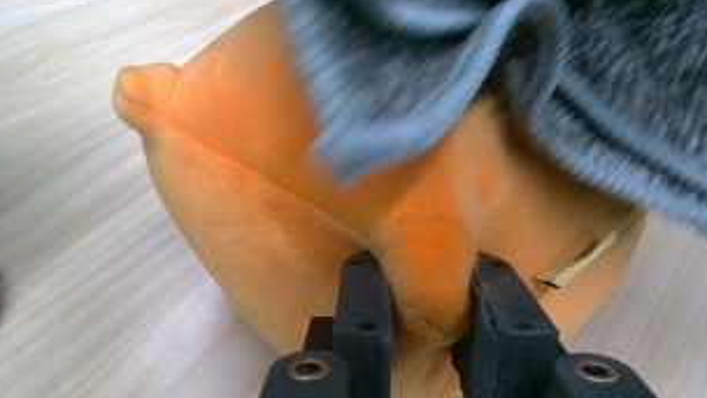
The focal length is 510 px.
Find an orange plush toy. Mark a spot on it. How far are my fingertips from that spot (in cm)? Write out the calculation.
Where the fingertips would meet: pixel (422, 301), depth ≈ 11.4 cm
Orange plush toy: pixel (480, 196), depth ≈ 10.8 cm
Ahead = object depth − fingertip depth = 10.8 − 11.4 = -0.6 cm
Right of the fingertips ≈ 1.2 cm
Down from the fingertips ≈ -2.3 cm
Distance = √(ahead² + right² + down²) = √((-0.6)² + 1.2² + (-2.3)²) = 2.7 cm
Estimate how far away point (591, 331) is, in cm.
18.8
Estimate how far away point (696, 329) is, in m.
0.192
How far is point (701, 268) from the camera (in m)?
0.210
